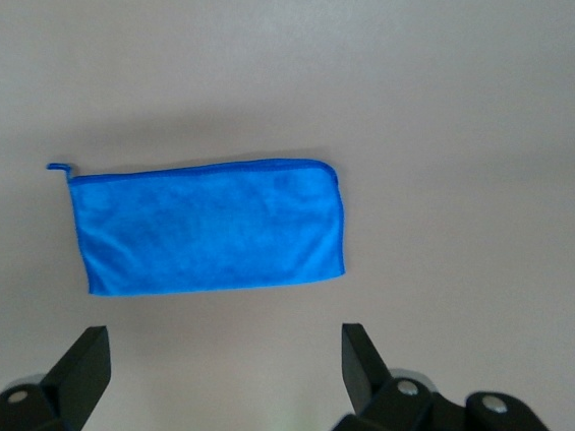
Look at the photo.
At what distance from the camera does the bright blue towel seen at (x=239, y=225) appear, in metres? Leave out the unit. 0.440
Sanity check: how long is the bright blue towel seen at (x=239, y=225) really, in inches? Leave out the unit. 11.7
